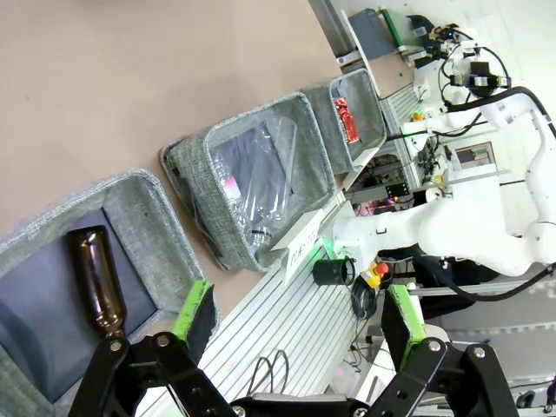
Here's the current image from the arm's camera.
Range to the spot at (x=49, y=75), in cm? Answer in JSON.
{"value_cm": 32}

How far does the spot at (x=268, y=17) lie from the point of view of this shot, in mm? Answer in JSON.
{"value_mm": 689}

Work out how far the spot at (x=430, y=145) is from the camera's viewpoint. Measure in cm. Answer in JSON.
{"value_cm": 207}

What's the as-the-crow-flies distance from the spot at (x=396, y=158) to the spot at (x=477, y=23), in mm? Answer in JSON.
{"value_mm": 1700}

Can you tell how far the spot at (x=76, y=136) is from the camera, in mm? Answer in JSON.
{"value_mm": 348}

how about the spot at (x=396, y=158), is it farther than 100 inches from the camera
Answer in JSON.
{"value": false}

